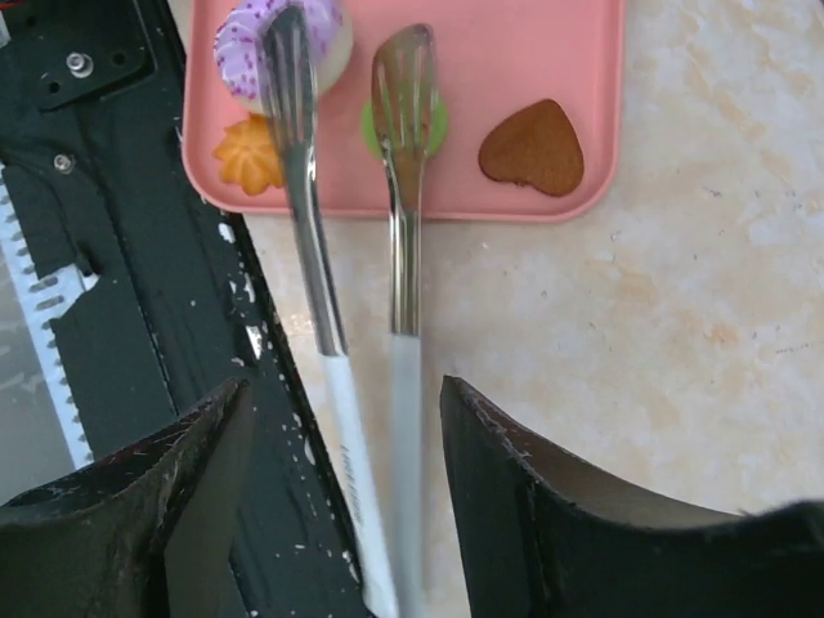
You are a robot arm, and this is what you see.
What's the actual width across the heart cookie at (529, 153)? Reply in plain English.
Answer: About 46 mm, judging by the image.
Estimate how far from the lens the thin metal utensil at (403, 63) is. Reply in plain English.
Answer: It's roughly 268 mm from the lens.
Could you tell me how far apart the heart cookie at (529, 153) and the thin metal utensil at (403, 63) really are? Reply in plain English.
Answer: Best guess: 76 mm.
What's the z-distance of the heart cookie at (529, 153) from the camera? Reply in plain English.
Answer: Approximately 274 mm.
